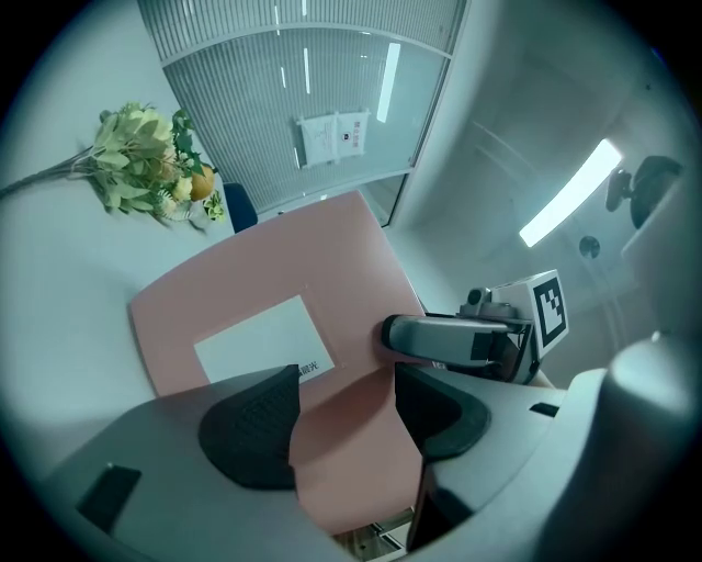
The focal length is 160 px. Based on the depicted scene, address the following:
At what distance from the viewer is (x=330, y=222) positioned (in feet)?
0.426

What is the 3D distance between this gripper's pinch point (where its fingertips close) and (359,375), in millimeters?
19

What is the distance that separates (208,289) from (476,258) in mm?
3152

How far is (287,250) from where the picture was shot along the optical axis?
0.122m

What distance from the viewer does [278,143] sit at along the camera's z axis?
0.776 m

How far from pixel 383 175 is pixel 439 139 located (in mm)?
747

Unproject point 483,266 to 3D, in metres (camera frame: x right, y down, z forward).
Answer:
(2.200, -0.296, 2.281)

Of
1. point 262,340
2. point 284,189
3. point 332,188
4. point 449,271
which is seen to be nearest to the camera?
point 262,340

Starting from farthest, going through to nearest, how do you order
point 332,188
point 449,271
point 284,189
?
point 449,271
point 332,188
point 284,189

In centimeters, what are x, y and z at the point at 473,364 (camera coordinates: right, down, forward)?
(10.0, 6.5, 10.7)

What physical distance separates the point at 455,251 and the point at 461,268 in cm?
30.8

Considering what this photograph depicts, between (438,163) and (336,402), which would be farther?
(438,163)

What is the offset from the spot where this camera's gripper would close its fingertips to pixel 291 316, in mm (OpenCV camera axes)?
(-50, -30, 6)

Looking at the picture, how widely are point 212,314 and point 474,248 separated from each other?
3093mm

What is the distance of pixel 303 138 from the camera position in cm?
81.6

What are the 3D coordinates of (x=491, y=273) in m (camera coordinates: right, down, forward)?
(2.261, -0.164, 2.147)

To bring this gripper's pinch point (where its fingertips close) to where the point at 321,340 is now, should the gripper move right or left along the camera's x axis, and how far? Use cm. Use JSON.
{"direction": "left", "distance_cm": 2.8}

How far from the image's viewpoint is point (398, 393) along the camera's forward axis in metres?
0.069

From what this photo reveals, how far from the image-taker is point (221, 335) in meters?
0.107

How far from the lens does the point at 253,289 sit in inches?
4.54

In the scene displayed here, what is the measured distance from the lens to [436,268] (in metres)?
2.380

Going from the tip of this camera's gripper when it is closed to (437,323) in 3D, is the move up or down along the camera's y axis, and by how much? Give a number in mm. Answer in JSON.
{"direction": "up", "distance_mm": 25}

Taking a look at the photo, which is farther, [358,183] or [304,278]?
[358,183]

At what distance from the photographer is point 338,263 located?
12.6 centimetres

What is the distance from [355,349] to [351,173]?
4.949ft

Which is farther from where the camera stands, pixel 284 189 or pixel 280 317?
pixel 284 189

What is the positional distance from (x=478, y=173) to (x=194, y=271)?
2626 millimetres
